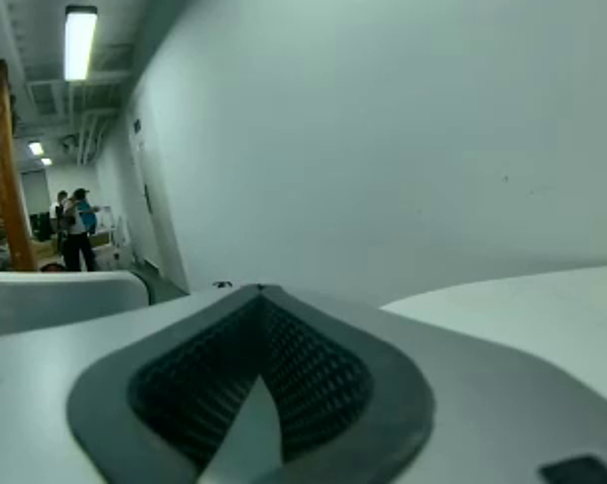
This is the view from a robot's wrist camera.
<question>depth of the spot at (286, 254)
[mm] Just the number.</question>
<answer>1401</answer>
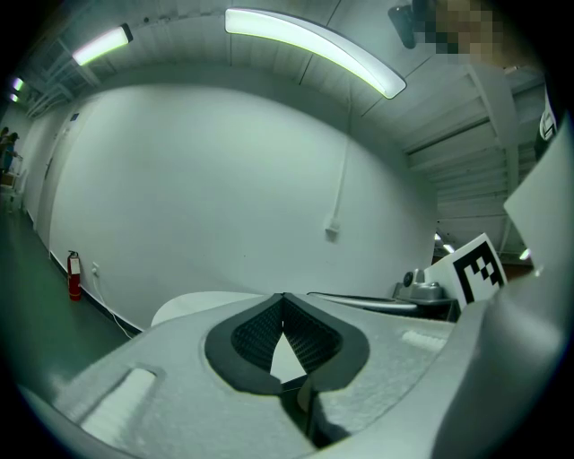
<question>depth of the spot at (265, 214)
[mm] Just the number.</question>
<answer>861</answer>
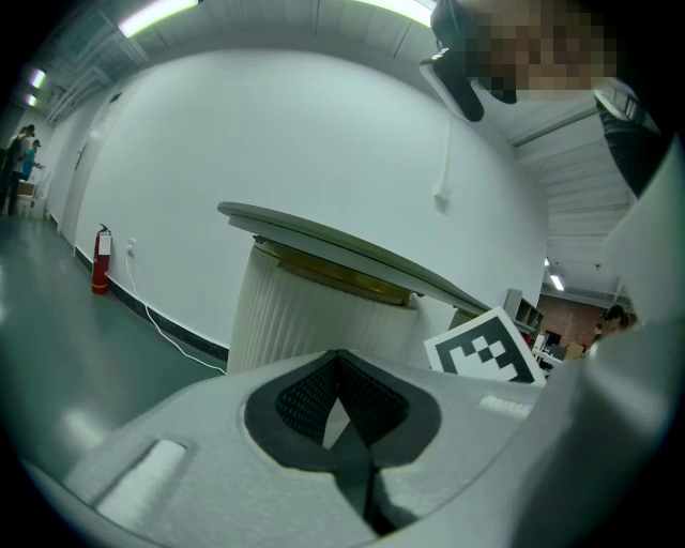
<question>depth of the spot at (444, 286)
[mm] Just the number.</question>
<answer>175</answer>
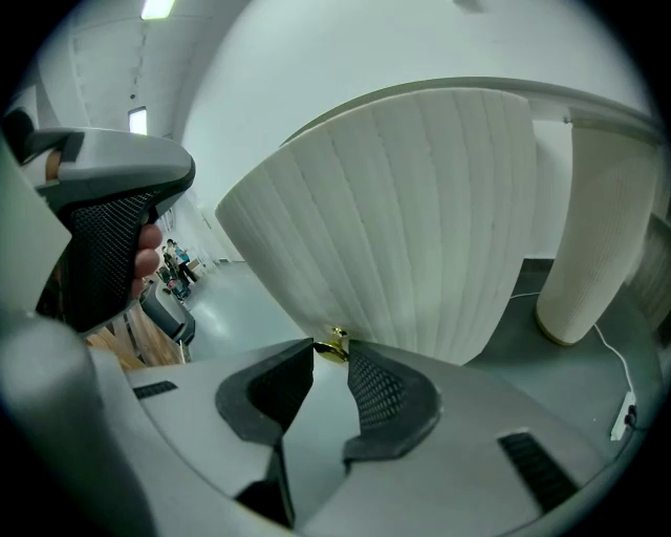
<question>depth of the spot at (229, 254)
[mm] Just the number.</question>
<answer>2820</answer>
